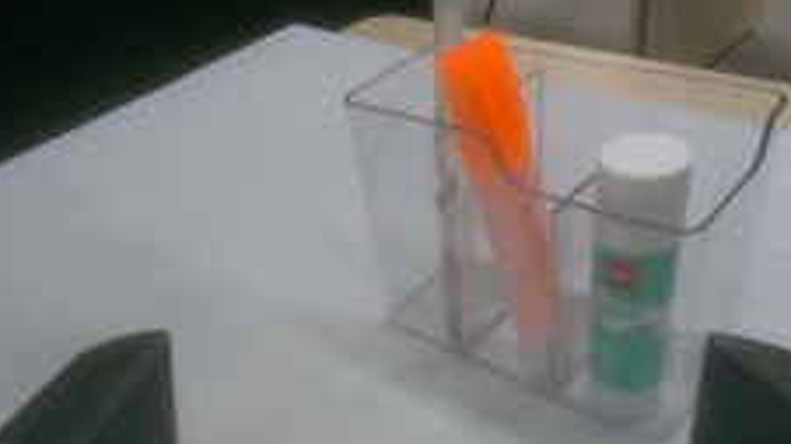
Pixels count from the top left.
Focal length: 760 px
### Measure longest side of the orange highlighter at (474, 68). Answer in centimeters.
10.1cm

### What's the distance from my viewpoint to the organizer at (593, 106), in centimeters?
26.6cm

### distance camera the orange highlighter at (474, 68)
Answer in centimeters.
23.3cm

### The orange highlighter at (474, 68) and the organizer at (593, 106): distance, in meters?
0.057m

